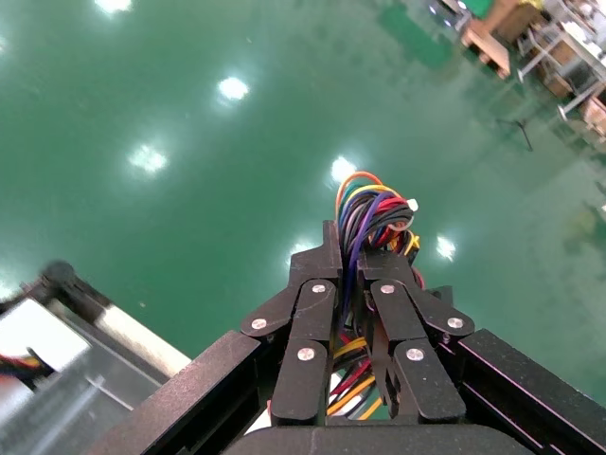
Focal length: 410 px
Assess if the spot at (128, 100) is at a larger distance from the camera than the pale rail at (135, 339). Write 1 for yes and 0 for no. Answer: 1
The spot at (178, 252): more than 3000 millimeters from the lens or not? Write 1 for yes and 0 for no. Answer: 0
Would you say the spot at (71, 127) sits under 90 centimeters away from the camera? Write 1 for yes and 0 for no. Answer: 0
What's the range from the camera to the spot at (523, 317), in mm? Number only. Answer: 2654
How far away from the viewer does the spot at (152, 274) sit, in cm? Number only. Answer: 157.7
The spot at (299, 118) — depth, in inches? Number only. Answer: 105.8
